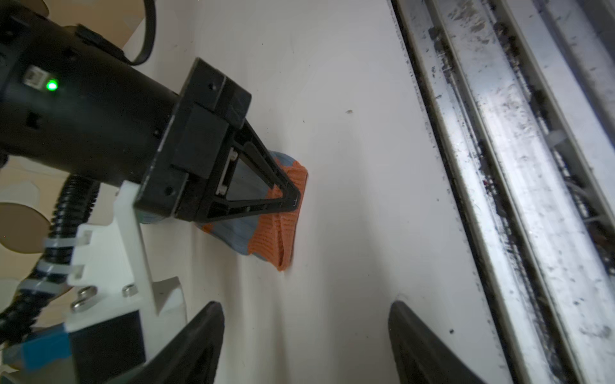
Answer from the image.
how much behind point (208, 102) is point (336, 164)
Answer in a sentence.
In this image, point (336, 164) is behind point (208, 102) by roughly 0.078 m.
